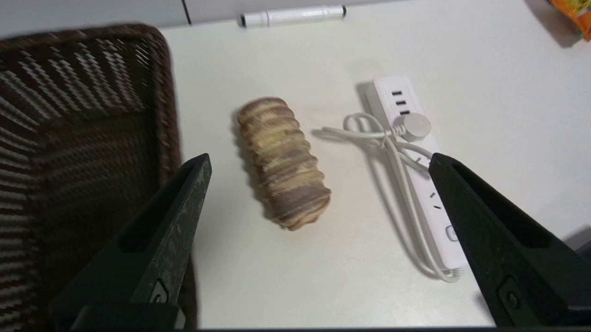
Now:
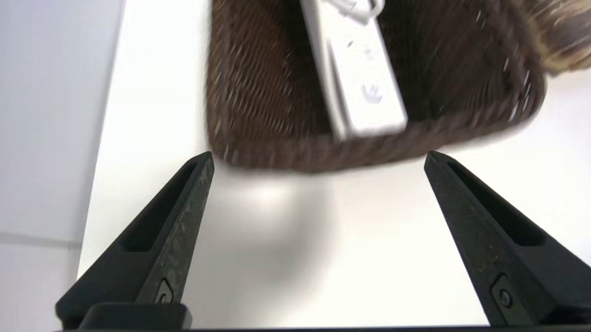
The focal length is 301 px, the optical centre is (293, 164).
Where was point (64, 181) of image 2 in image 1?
out of view
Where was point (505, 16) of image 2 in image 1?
hidden
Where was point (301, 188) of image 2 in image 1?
out of view
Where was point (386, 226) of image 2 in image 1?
out of view
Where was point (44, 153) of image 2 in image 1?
out of view
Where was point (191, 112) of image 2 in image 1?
out of view
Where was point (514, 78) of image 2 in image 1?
hidden
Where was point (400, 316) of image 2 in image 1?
out of view
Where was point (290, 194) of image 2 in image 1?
out of view
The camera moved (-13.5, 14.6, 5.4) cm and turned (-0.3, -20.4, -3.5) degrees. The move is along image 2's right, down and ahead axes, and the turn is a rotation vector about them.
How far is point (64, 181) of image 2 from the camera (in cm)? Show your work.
In image 1: out of view, so can't triangulate
Depth ≈ 32.0 cm
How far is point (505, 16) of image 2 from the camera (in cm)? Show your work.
In image 1: hidden, so can't triangulate
Depth ≈ 17.7 cm
